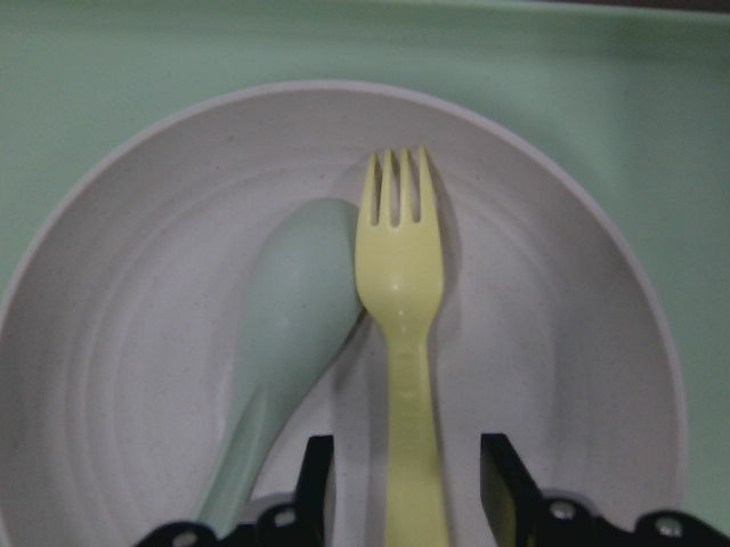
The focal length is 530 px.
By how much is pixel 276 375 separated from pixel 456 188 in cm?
8.0

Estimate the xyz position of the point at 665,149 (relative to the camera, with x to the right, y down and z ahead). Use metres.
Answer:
(0.096, -0.040, 0.169)

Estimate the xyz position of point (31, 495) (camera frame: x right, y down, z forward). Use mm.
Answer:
(-104, 68, 163)

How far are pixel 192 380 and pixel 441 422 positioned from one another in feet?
0.275

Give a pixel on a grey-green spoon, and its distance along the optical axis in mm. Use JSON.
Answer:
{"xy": [294, 320], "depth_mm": 157}

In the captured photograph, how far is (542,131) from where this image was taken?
17.2cm

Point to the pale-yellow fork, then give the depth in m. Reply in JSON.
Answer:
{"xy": [402, 286], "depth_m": 0.159}

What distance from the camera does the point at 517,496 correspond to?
0.121 meters

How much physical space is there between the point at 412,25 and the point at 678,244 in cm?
11.1

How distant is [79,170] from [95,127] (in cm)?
1.6

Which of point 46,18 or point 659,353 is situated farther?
point 46,18

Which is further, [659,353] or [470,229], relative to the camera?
[470,229]

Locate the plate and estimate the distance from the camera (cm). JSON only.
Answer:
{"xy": [559, 343], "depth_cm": 16.5}

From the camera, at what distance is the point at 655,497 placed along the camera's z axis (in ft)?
0.485

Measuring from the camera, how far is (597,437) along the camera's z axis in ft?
0.529

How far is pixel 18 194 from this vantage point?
185 mm

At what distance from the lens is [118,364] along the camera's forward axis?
17.6 centimetres

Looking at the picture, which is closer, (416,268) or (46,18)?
(416,268)

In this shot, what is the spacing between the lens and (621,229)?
0.560 ft

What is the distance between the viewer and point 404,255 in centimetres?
15.8
